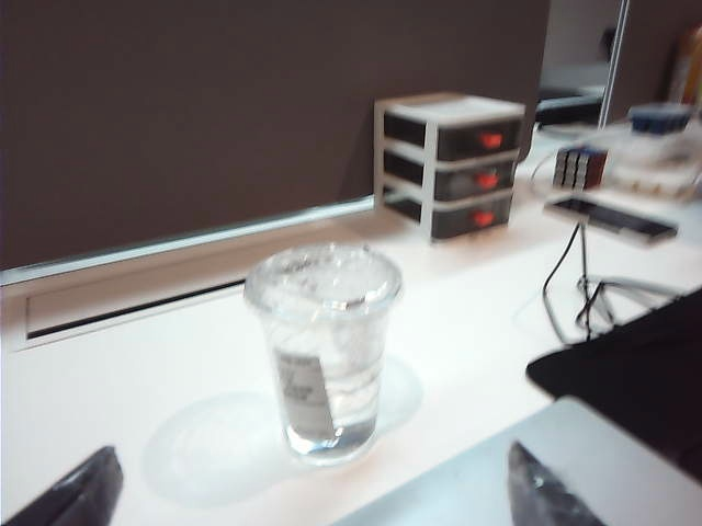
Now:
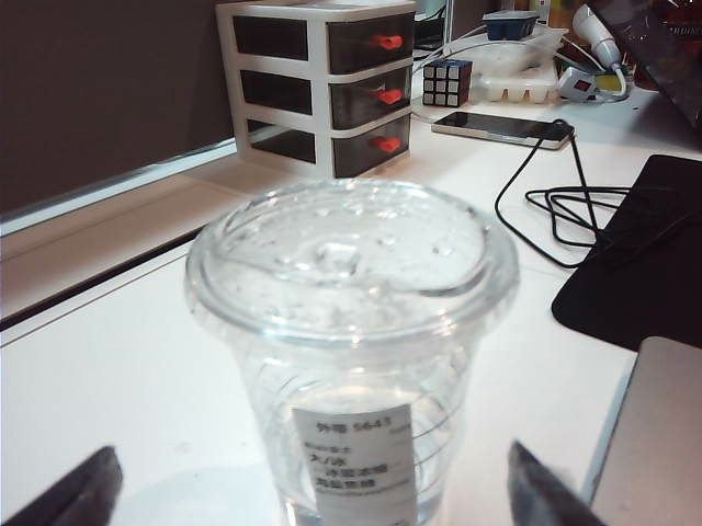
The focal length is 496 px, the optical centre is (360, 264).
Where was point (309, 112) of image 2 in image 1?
[421, 186]
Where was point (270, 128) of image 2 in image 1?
[397, 193]
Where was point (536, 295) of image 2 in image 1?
[524, 356]
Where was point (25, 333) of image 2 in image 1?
[202, 299]
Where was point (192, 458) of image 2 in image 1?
[255, 384]
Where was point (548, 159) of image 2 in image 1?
[630, 252]
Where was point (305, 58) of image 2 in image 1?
[422, 148]
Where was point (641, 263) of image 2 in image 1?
[631, 352]
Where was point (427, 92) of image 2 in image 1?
[558, 173]
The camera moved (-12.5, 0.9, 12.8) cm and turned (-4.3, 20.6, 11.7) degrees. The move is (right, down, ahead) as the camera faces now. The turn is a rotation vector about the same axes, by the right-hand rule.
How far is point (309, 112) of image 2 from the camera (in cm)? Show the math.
Match in image 1: (421, 186)
Lens distortion: small
Corrected for the turn = (421, 186) rotated by (4.3, -20.6, -11.7) degrees = (219, 152)
Shift in x = 219 − 309 = -90 px
Pixels from centre = 219 − 360 = -141 px
Depth = (focal length × move right − pixels from centre × move ahead) ÷ shift = (496 × (-12.5) − (-141) × 12.8) ÷ (-90) = (-6200 − (-1804.8)) ÷ (-90) = -4395.2 ÷ (-90) = 48.8 cm
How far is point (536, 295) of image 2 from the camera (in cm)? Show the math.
Match in image 1: (524, 356)
Lens distortion: small
Corrected for the turn = (524, 356) rotated by (4.3, -20.6, -11.7) degrees = (351, 299)
Shift in x = 351 − 536 = -185 px
Pixels from centre = 351 − 360 = -9 px
Depth = (focal length × move right − pixels from centre × move ahead) ÷ shift = (496 × (-12.5) − (-9) × 12.8) ÷ (-185) = (-6200 − (-115.2)) ÷ (-185) = -6084.8 ÷ (-185) = 32.9 cm
